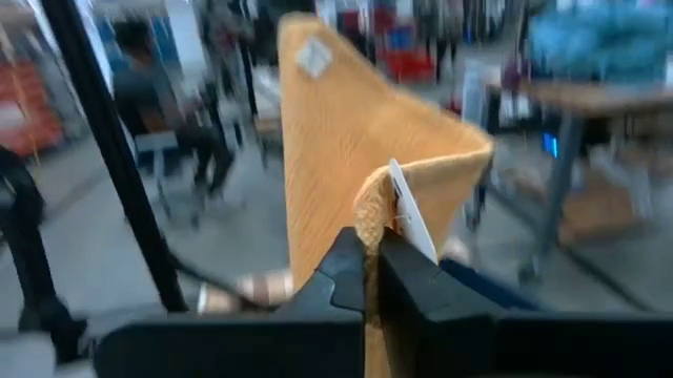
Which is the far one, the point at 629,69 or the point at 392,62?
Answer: point at 392,62
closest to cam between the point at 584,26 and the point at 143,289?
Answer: point at 584,26
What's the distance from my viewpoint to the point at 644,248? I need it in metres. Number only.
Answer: 1.98
